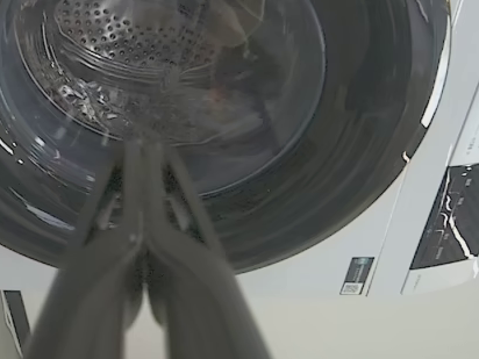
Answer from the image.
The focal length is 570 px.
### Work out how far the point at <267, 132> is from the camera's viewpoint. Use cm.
I'd say 55.3 cm.

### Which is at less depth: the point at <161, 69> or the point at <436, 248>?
The point at <161, 69>, I think.

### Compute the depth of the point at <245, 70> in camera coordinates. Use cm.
I'd say 51.0 cm.

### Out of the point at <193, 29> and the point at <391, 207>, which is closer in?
It looks like the point at <193, 29> is nearer.

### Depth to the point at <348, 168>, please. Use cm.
Around 54.0 cm.

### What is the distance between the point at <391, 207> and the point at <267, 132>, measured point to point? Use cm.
Around 15.7 cm, point to point.

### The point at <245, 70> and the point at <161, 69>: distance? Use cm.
Roughly 7.7 cm in a straight line.

